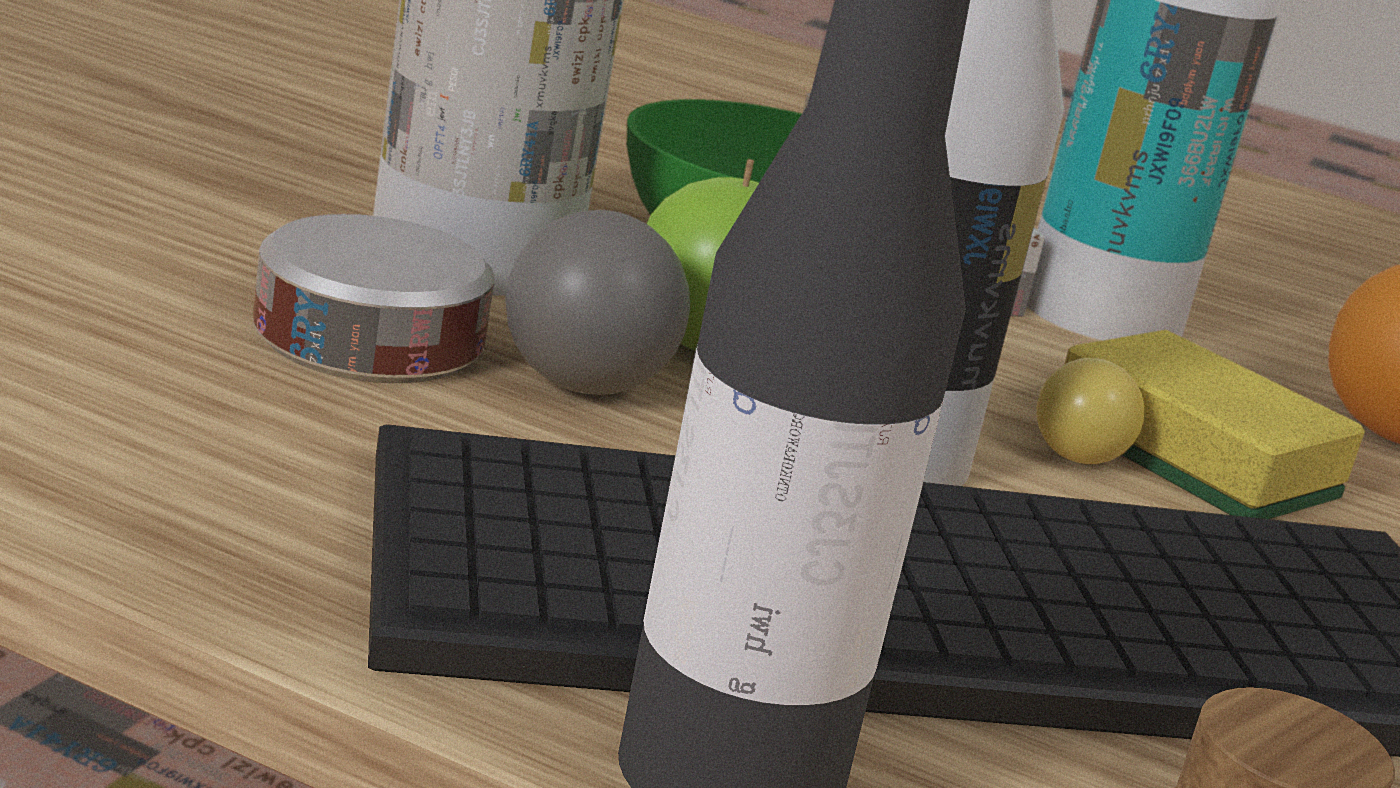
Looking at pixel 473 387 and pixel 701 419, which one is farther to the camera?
pixel 473 387

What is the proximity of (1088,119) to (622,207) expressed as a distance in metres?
0.219

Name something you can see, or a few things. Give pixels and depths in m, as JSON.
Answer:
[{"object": "can", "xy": [372, 298], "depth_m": 0.687}, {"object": "ball", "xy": [1090, 411], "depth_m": 0.728}]

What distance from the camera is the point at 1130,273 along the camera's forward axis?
873 mm

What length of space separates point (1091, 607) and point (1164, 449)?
0.509 ft

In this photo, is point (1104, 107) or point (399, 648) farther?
point (1104, 107)

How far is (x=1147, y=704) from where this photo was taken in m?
0.568

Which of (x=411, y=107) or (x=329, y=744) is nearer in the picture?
(x=329, y=744)

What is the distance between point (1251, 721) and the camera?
52.9 centimetres

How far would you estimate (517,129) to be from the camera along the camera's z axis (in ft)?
2.541

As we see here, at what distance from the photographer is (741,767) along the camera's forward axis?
19.06 inches

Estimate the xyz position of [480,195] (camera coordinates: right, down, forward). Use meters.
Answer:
(-0.086, -0.078, 0.783)

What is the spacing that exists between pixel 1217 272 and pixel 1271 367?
13.1 centimetres

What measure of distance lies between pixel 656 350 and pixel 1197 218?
0.293 m

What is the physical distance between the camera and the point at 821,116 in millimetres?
442

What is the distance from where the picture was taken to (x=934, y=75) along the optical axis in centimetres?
43.5

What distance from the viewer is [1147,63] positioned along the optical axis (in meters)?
0.842

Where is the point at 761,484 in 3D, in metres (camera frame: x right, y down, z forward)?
(0.014, 0.021, 0.456)
